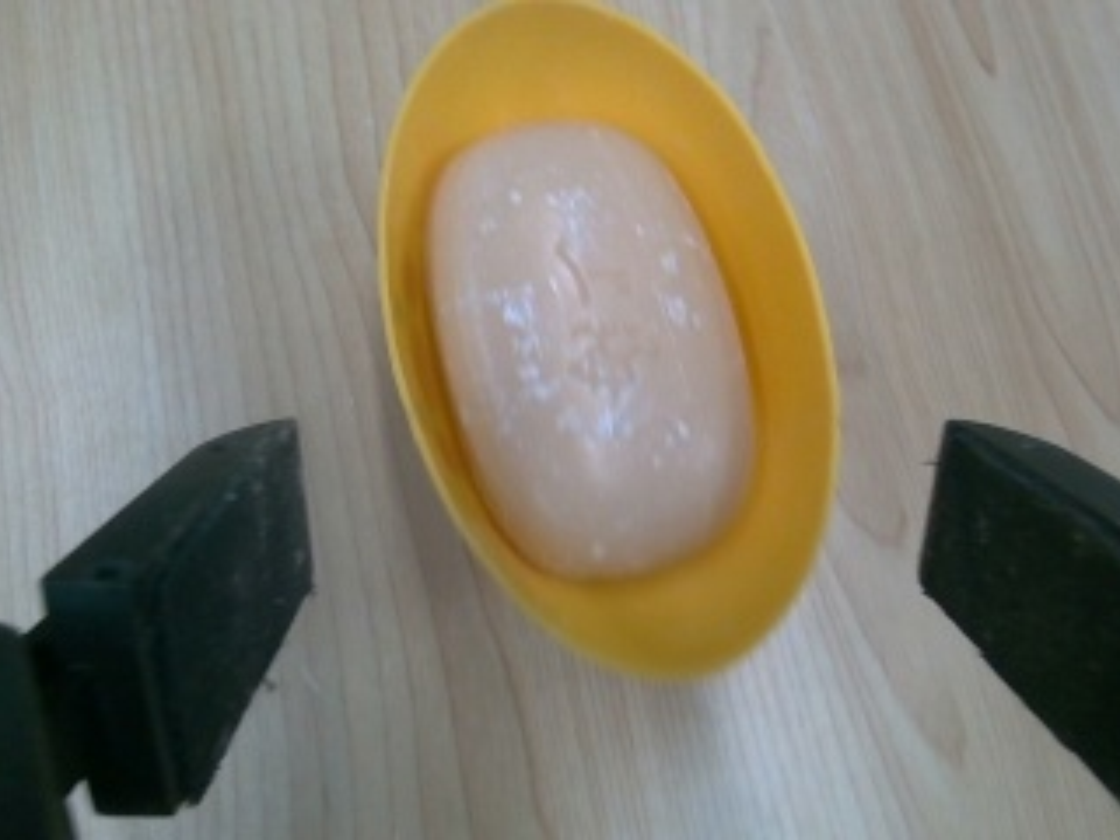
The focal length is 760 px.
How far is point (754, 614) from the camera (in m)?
0.128
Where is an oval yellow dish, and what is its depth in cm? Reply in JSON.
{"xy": [544, 61], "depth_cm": 14.6}
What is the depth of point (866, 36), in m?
0.210
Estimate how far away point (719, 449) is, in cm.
13.7
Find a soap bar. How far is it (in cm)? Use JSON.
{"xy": [586, 323], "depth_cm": 13.5}
